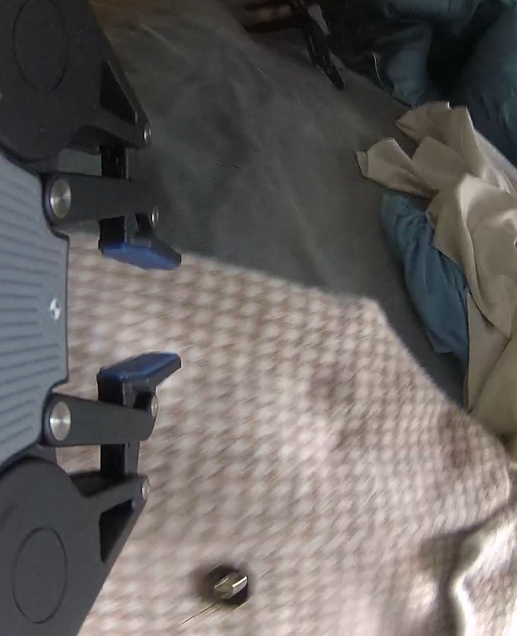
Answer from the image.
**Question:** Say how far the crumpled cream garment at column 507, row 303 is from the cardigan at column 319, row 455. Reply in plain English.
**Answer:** The crumpled cream garment at column 507, row 303 and the cardigan at column 319, row 455 are 23.4 centimeters apart.

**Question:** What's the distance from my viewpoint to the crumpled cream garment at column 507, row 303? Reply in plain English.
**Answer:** From where the picture was taken, the crumpled cream garment at column 507, row 303 is about 29.7 centimeters away.

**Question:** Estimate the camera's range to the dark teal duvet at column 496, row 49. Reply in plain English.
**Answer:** The dark teal duvet at column 496, row 49 has a depth from the camera of 43.2 centimeters.

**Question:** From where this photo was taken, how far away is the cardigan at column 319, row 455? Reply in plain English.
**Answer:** Measured from the camera, the cardigan at column 319, row 455 is 20.6 centimeters away.

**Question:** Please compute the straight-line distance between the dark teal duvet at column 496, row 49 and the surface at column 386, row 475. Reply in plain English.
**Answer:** The surface at column 386, row 475 lies at a distance from the dark teal duvet at column 496, row 49 of about 69.2 centimeters.

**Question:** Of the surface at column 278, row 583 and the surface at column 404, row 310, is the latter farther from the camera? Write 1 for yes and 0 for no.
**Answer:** 1

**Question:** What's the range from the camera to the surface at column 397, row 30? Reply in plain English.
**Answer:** Seen from the camera, the surface at column 397, row 30 lies at a depth of 49.0 centimeters.

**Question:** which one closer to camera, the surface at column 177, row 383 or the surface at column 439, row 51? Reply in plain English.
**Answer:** Measured from the camera, the closer of the surface at column 177, row 383 and the surface at column 439, row 51 is the surface at column 177, row 383.

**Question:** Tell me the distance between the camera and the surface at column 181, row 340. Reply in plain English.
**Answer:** The estimated depth of the surface at column 181, row 340 from the camera is 19.9 centimeters.

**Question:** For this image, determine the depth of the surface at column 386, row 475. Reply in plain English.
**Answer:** The distance from the camera to the surface at column 386, row 475 is 21.7 centimeters.

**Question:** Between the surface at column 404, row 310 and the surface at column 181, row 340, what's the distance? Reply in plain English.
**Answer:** The straight-line distance between the surface at column 404, row 310 and the surface at column 181, row 340 is 20.9 centimeters.

